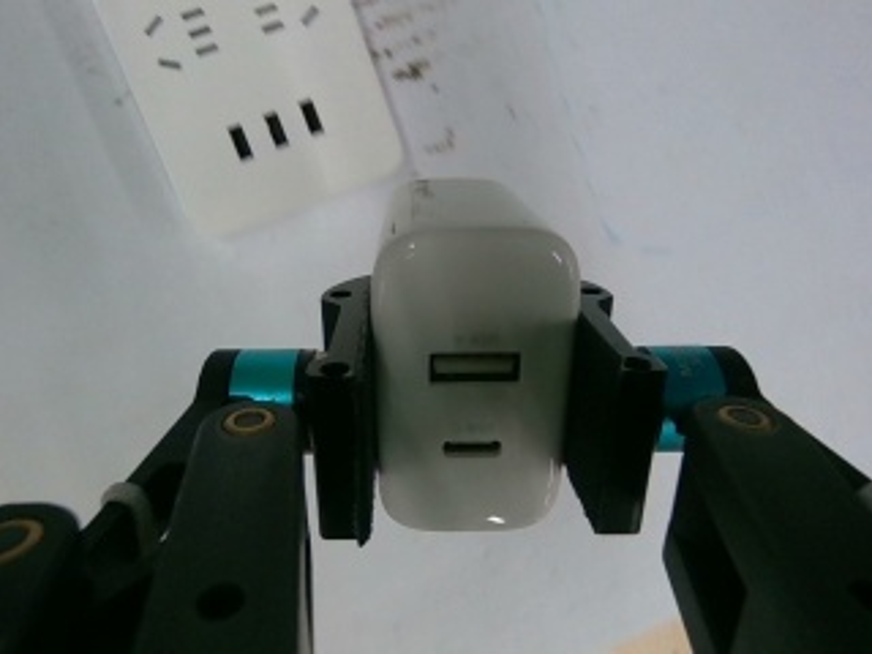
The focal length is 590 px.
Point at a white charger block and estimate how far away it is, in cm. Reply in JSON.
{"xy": [478, 388], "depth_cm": 9.5}
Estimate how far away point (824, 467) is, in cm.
6.4
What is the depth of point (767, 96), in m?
0.280
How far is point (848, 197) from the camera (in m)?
0.295
